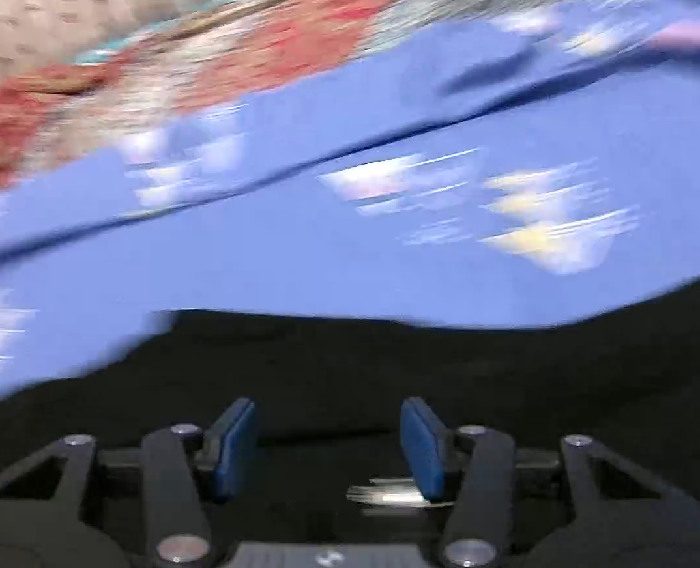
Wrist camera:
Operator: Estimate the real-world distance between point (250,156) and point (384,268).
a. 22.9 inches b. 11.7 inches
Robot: b. 11.7 inches
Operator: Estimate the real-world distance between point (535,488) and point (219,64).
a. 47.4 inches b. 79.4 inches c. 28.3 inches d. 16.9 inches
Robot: c. 28.3 inches
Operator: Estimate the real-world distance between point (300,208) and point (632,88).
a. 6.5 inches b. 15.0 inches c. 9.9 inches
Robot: b. 15.0 inches
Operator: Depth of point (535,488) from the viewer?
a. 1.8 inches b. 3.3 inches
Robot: b. 3.3 inches
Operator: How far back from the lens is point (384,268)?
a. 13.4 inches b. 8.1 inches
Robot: a. 13.4 inches
